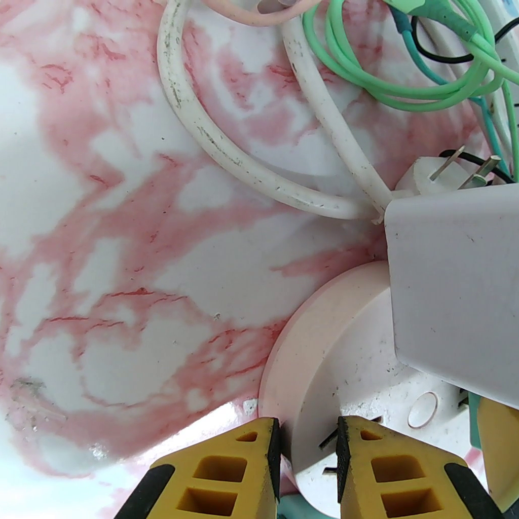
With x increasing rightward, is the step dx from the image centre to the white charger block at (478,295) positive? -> yes
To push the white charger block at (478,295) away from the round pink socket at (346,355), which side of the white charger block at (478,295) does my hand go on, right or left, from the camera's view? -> left
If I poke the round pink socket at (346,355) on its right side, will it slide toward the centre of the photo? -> yes
